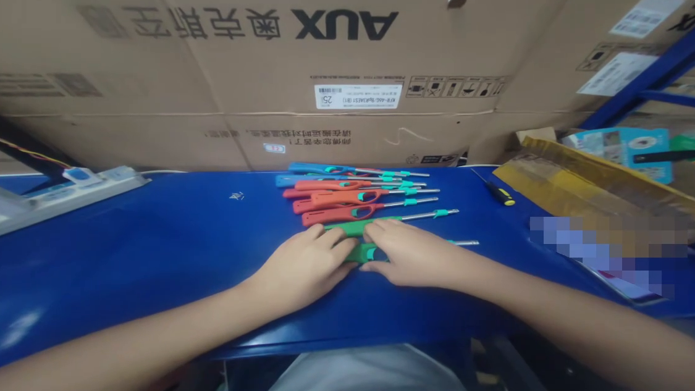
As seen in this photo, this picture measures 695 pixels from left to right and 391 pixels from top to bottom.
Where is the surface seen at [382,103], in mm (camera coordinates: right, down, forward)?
(61, -214, 337)

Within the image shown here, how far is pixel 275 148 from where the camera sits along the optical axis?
417 mm

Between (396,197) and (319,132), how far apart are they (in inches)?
9.06

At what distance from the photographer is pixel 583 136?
0.392 meters

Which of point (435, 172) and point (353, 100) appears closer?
point (353, 100)

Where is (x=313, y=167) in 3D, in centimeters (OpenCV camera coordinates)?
(-7.8, -8.5, 44.1)

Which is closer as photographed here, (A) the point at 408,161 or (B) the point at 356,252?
(B) the point at 356,252

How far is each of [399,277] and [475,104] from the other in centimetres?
41.0

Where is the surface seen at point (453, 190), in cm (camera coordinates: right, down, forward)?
(22.5, -1.5, 42.5)

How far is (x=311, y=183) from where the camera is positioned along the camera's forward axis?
1.257ft

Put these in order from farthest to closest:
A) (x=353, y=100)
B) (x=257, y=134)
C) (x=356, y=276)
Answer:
(x=257, y=134), (x=353, y=100), (x=356, y=276)

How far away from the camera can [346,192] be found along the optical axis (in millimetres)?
373

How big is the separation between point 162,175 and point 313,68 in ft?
1.490

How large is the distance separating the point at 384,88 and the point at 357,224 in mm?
304

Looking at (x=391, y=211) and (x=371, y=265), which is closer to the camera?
(x=371, y=265)

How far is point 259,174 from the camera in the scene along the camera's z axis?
44.7cm

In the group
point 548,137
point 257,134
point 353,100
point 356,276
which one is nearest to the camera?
point 356,276

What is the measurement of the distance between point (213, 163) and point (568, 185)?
70.2cm

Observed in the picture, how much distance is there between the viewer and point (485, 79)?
0.315m

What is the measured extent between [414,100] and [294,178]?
0.297m

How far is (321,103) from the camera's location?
333 mm

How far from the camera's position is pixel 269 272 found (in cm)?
21.1

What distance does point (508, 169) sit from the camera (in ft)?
1.502
